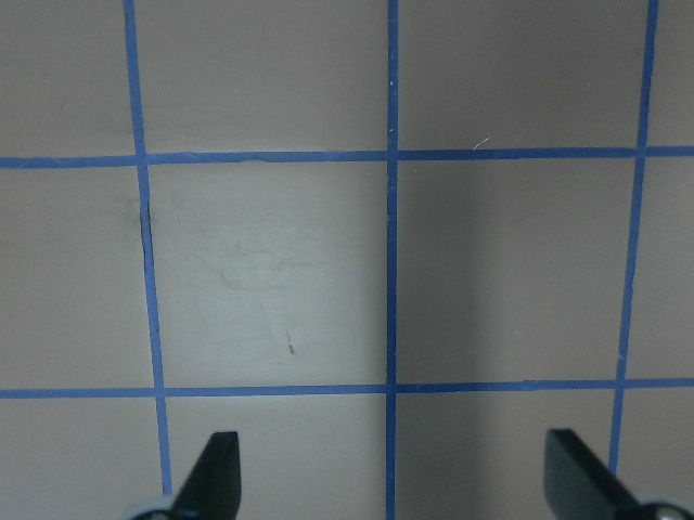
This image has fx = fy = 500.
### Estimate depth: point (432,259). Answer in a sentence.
Point (432,259) sits about 49.9 centimeters away.

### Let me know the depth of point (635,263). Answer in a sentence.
The depth is 50.2 centimeters.

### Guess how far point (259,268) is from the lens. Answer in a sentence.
Point (259,268) sits about 49.9 centimeters away.

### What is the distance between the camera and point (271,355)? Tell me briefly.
51.5 centimeters or so.

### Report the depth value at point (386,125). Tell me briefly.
Approximately 47.6 centimeters.

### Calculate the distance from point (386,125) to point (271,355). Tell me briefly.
~25.7 centimeters

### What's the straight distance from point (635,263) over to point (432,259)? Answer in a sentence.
They're about 20.5 centimeters apart.

